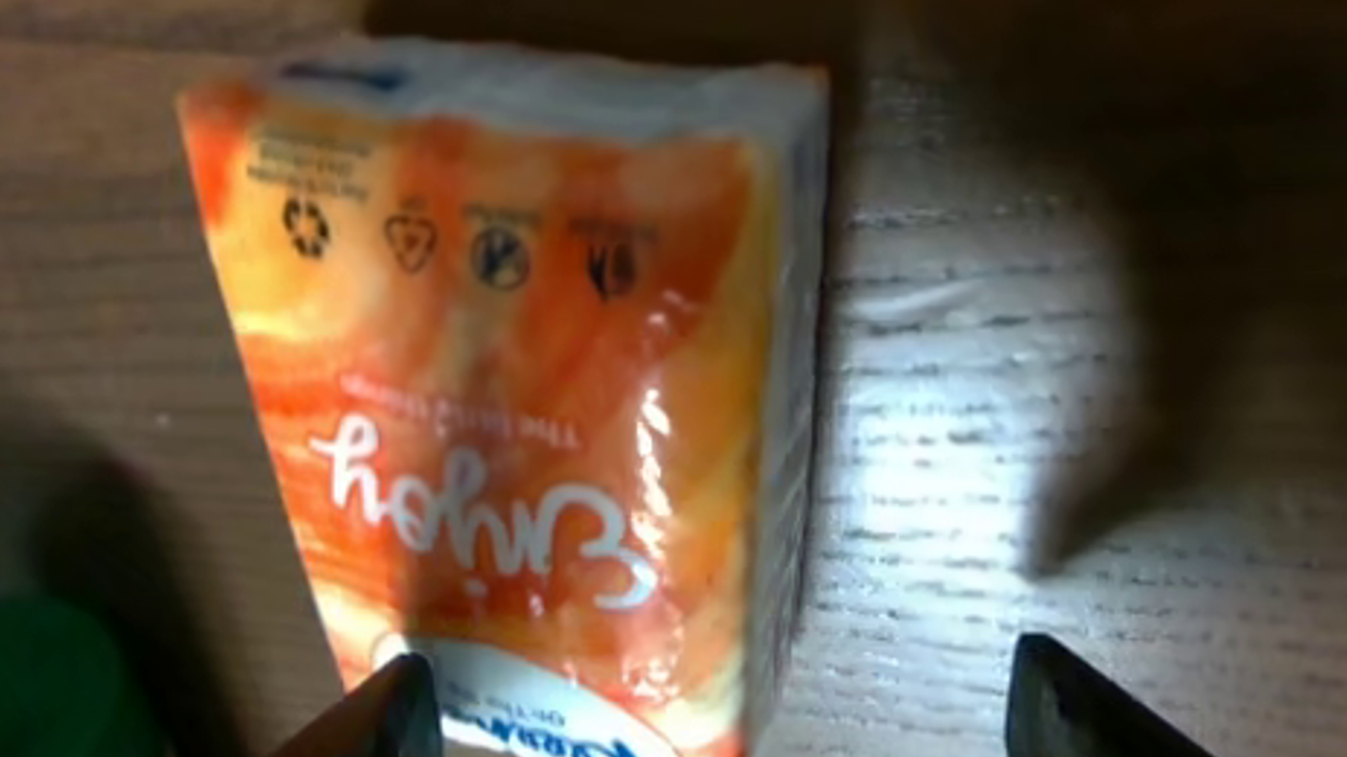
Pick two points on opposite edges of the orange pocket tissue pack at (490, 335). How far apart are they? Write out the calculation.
Real size ~ 7.0 cm
Edges: (461, 741), (512, 47)
Size in pixels = sqrt((512 - 461)**2 + (741 - 47)**2) = 696 px
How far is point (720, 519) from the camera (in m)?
0.078
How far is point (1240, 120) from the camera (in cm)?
7.5
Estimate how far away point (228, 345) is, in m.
0.124
